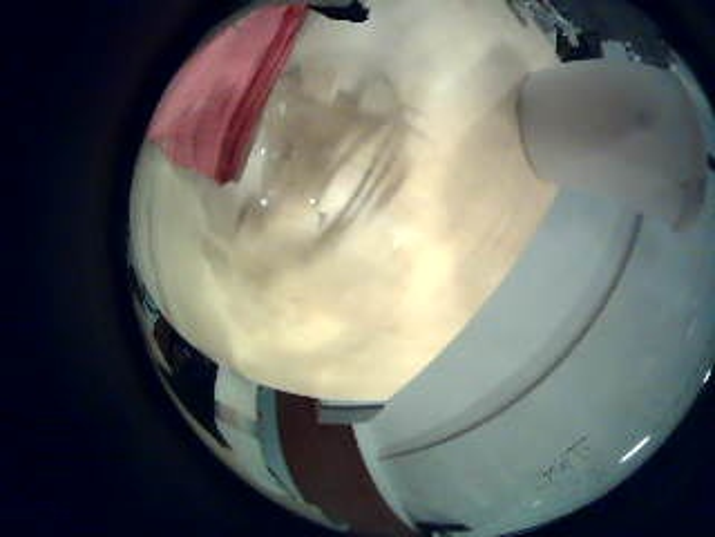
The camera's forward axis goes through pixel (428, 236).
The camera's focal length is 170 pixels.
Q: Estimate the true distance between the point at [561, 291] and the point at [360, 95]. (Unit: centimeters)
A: approx. 72.4 centimetres
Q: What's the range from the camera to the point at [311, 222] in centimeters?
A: approx. 11.7 centimetres
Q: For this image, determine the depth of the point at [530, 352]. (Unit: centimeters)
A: approx. 47.5 centimetres
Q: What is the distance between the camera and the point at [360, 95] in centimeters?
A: approx. 9.6 centimetres
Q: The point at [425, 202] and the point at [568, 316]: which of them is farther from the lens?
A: the point at [568, 316]
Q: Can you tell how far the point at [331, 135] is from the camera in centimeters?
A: approx. 10.0 centimetres
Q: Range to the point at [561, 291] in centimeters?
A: approx. 48.5 centimetres
